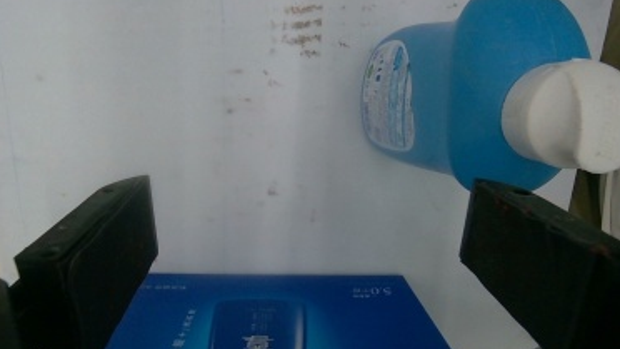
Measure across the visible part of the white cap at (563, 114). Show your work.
Physical size ≈ 3.2 cm
Endpoints: (563, 62), (563, 167)
Size in pixels = 167 - 62 = 105 px
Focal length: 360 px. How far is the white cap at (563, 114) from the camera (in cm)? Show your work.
Distance = focal length · physical size / size in pixels = 360 · 3.2 / 105 = 11.0 cm
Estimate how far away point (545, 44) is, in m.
0.12
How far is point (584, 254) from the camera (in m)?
0.06
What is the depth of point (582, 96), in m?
0.10
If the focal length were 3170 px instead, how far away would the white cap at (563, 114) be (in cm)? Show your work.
Distance = focal length · physical size / size in pixels = 3170 · 3.2 / 105 = 96.6 cm
